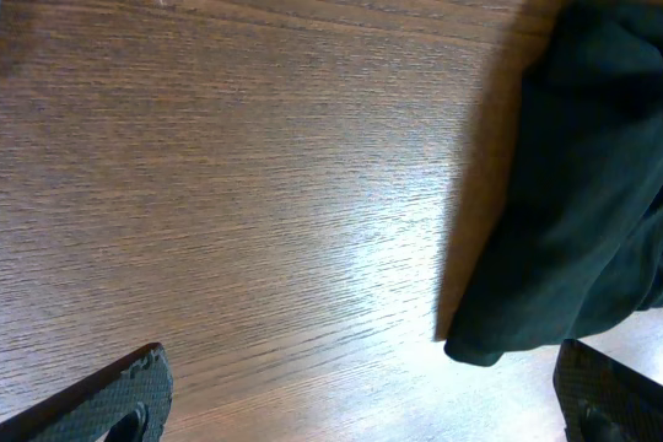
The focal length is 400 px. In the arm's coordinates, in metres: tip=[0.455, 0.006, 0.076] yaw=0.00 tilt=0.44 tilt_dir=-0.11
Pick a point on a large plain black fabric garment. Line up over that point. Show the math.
Large plain black fabric garment: pixel (628, 195)
Going straight down, the gripper lands at: (275, 211)
Offset right in the picture ≈ 0.177 m
Offset up in the picture ≈ -0.011 m, ignoring height (the point only appears above the landing spot because of the viewpoint)
Picture right, in the arm's axes = (cos(yaw), sin(yaw)) = (cos(0.00), sin(0.00)) = (1.000, 0.000)
Picture up, in the arm's axes = (-sin(yaw), cos(yaw)) = (0.000, 1.000)
Move = offset right × picture right + offset up × picture up = 0.177 × (1.000, 0.000) + (-0.011) × (0.000, 1.000) = (0.177, -0.011) m
New position = tip + move = (0.455, 0.006) + (0.177, -0.011) = (0.632, -0.005) m
Distance to move = √(0.177² + (-0.011)²) = 0.177 m
Lined up already (within 0.02 m)? 0.177 ≥ 0.02, so no
